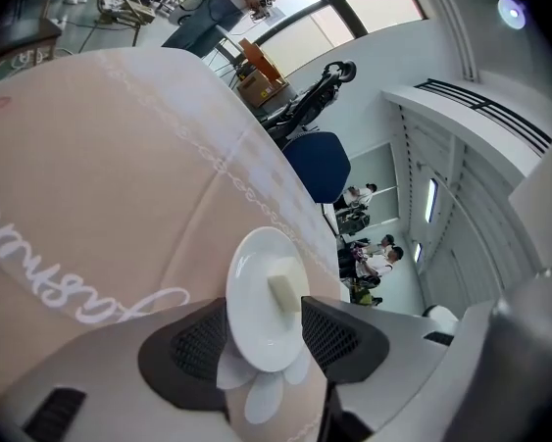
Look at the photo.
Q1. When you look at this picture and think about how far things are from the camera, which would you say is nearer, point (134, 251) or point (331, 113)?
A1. point (134, 251)

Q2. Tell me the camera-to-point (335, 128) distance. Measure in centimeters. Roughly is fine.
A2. 288

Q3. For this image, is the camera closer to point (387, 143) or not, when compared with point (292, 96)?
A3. no

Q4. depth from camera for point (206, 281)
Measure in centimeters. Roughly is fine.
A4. 10

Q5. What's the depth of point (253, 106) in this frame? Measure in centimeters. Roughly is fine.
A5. 216

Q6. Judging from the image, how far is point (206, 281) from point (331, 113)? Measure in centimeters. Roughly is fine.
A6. 365

